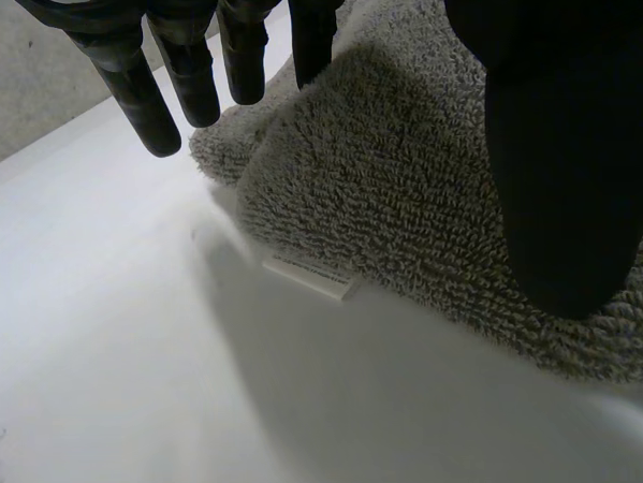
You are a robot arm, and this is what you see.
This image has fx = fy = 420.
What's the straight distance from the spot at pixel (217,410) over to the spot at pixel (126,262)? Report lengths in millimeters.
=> 120 millimeters
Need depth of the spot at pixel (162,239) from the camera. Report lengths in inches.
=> 9.3 inches
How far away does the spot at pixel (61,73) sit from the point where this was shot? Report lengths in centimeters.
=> 59.0 centimeters
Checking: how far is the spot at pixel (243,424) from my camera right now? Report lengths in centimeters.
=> 14.3 centimeters
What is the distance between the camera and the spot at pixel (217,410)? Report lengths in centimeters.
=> 15.0 centimeters
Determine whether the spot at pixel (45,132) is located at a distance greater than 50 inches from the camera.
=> no
